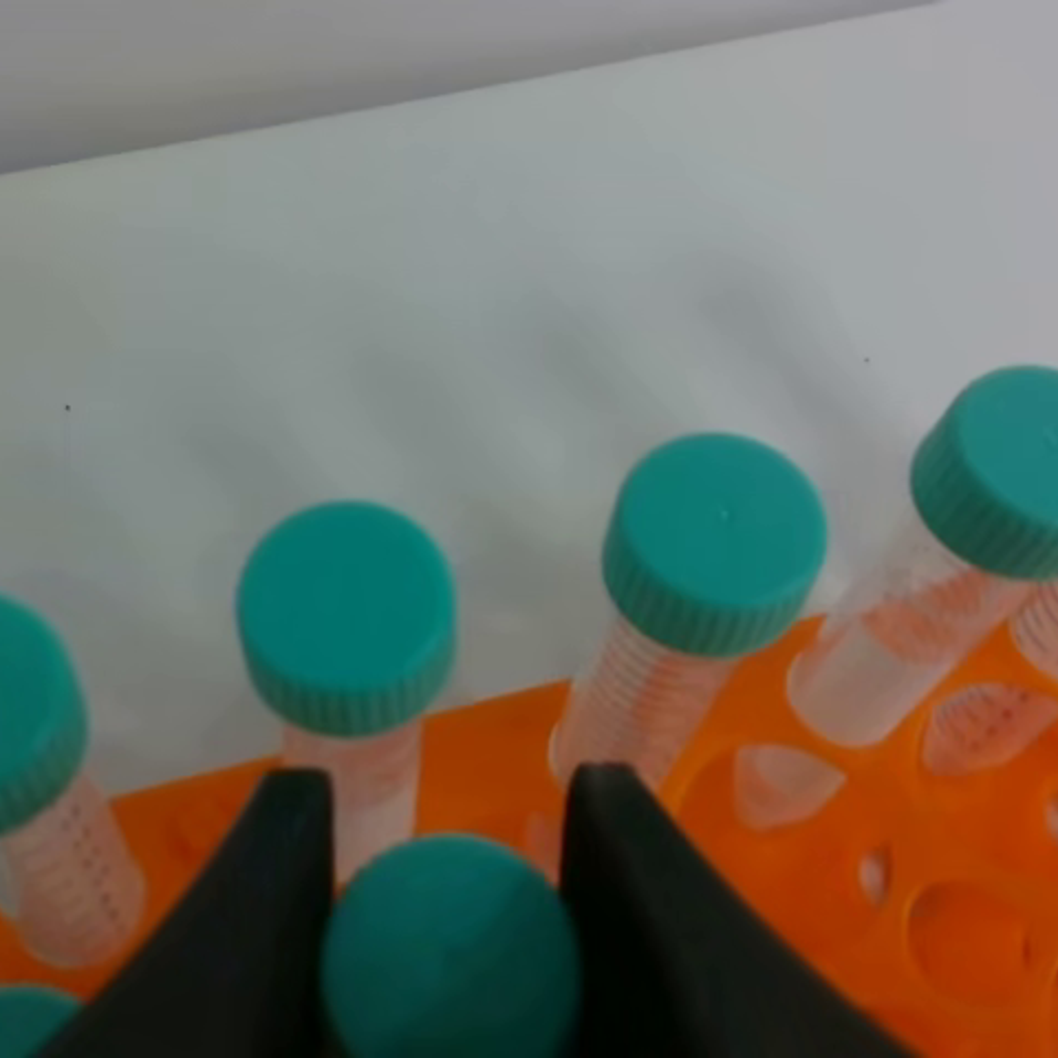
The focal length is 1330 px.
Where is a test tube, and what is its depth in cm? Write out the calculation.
Position in the image: (448, 957)
Endpoints: (322, 946), (574, 946)
Apparent size = 574 - 322 = 252 px
True size ≈ 1.9 cm
Depth = focal length · true size / apparent size = 1330 · 1.9 / 252 = 10.0 cm
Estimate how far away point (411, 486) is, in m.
0.26
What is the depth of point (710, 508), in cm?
12.3
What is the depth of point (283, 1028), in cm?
9.0
